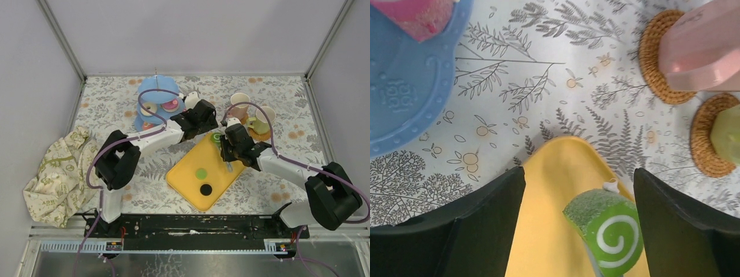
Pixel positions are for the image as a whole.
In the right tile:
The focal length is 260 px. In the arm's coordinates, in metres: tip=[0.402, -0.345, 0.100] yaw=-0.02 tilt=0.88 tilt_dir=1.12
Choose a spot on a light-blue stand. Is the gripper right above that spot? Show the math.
Light-blue stand: pixel (392, 95)
Where the gripper would land: (538, 153)
Offset right in the image ≈ -0.100 m
Offset up in the image ≈ 0.046 m
Image right, in the arm's axes = (cos(yaw), sin(yaw)) = (cos(-0.02), sin(-0.02)) = (1.000, -0.020)
Image up, in the arm's axes = (-sin(yaw), cos(yaw)) = (0.020, 1.000)
Move = offset right * image right + offset up * image up = -0.100 * (1.000, -0.020) + 0.046 * (0.020, 1.000) = (-0.099, 0.048) m
Goal = tip + move = (0.402, -0.345) + (-0.099, 0.048) = (0.303, -0.297) m
Length of the move = sqrt((-0.099)^2 + 0.048^2) = 0.110 m
Lined up (within 0.02 m)? 0.110 >= 0.02, so no
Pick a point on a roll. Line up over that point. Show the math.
Roll: pixel (610, 232)
Where the gripper would land: (538, 153)
Offset right in the image ≈ 0.028 m
Offset up in the image ≈ -0.045 m
Image right, in the arm's axes = (cos(yaw), sin(yaw)) = (cos(-0.02), sin(-0.02)) = (1.000, -0.020)
Image up, in the arm's axes = (-sin(yaw), cos(yaw)) = (0.020, 1.000)
Move = offset right * image right + offset up * image up = 0.028 * (1.000, -0.020) + (-0.045) * (0.020, 1.000) = (0.027, -0.046) m
Goal = tip + move = (0.402, -0.345) + (0.027, -0.046) = (0.429, -0.391) m
Length of the move = sqrt(0.027^2 + (-0.046)^2) = 0.053 m
Lined up before the move (within 0.02 m)? 0.053 >= 0.02, so no
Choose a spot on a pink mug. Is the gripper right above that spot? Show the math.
Pink mug: pixel (737, 40)
Where the gripper would land: (538, 153)
Offset right in the image ≈ 0.106 m
Offset up in the image ≈ 0.082 m
Image right, in the arm's axes = (cos(yaw), sin(yaw)) = (cos(-0.02), sin(-0.02)) = (1.000, -0.020)
Image up, in the arm's axes = (-sin(yaw), cos(yaw)) = (0.020, 1.000)
Move = offset right * image right + offset up * image up = 0.106 * (1.000, -0.020) + 0.082 * (0.020, 1.000) = (0.108, 0.080) m
Goal = tip + move = (0.402, -0.345) + (0.108, 0.080) = (0.510, -0.265) m
Length of the move = sqrt(0.108^2 + 0.080^2) = 0.134 m
Lined up (within 0.02 m)? 0.134 >= 0.02, so no
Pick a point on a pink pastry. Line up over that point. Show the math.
Pink pastry: pixel (415, 10)
Where the gripper would land: (538, 153)
Offset right in the image ≈ -0.080 m
Offset up in the image ≈ 0.090 m
Image right, in the arm's axes = (cos(yaw), sin(yaw)) = (cos(-0.02), sin(-0.02)) = (1.000, -0.020)
Image up, in the arm's axes = (-sin(yaw), cos(yaw)) = (0.020, 1.000)
Move = offset right * image right + offset up * image up = -0.080 * (1.000, -0.020) + 0.090 * (0.020, 1.000) = (-0.078, 0.092) m
Goal = tip + move = (0.402, -0.345) + (-0.078, 0.092) = (0.324, -0.253) m
Length of the move = sqrt((-0.078)^2 + 0.092^2) = 0.121 m
Lined up before the move (within 0.02 m)? 0.121 >= 0.02, so no
